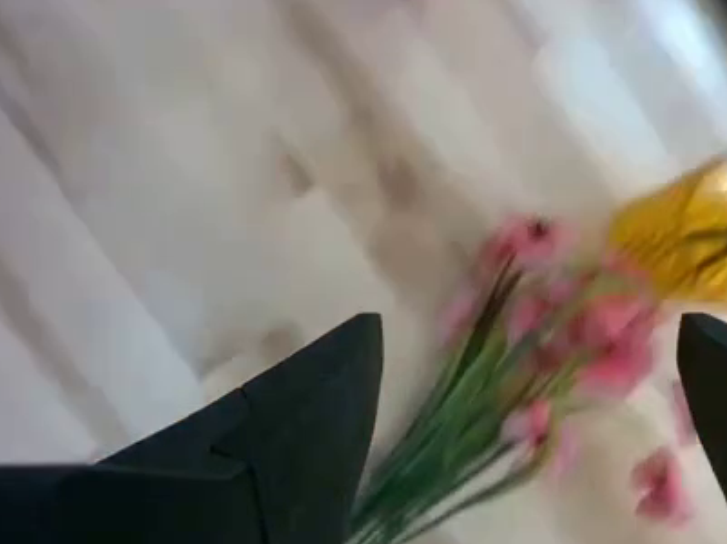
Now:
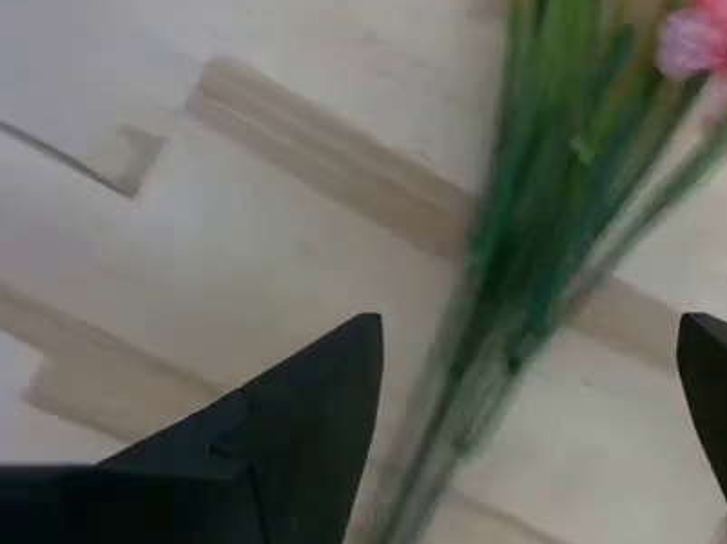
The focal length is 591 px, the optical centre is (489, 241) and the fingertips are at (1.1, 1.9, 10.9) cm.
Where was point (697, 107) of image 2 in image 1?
[512, 453]
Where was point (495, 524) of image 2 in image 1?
out of view
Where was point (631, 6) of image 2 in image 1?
[498, 395]
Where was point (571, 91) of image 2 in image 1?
[455, 423]
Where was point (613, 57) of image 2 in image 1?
[480, 414]
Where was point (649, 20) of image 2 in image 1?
[504, 406]
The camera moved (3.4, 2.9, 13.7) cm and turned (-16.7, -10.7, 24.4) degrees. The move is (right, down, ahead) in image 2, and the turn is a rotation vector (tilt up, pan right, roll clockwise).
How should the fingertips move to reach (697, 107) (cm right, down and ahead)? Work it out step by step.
Match in image 1: (512, 453)
Lens distortion: small
Without the rotation = (512, 453) rotated by (16.7, 10.7, -24.4) degrees = (667, 230)
Parallax in y = 230 - 107 = 123 px
Pixels from centre = 230 - 241 = -11 px
Depth = (focal length * move down - pixels from centre * move ahead) / parallax = (591 * 2.9 - (-11) * 13.7) / 123 = (1713.9 - (-150.7)) / 123 = 1864.6 / 123 = 15.2 cm
Right of the camera = (x - centre x) * depth / focal length = (697 - 489) * 15.2 / 591 = 5.3 cm
Down from the camera = (y - centre y) * depth / focal length = (107 - 241) * 15.2 / 591 = -3.4 cm
Offset = (right, down, depth) - fingertips = (5.3, -3.4, 15.2) - (1.1, 1.9, 10.9) = (4.2, -5.3, 4.3) cm
Between the fingers? no
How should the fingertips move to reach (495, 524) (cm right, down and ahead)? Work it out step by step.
Match in image 1: out of view, so can't triangulate
Depth by eye ~ 16.2 cm
Right of the camera = (x - centre x) * depth / focal length = (495 - 489) * 16.2 / 591 = 0.2 cm
Down from the camera = (y - centre y) * depth / focal length = (524 - 241) * 16.2 / 591 = 7.8 cm
Offset = (right, down, depth) - fingertips = (0.2, 7.8, 16.2) - (1.1, 1.9, 10.9) = (-0.9, 5.9, 5.3) cm
Between the fingers? no
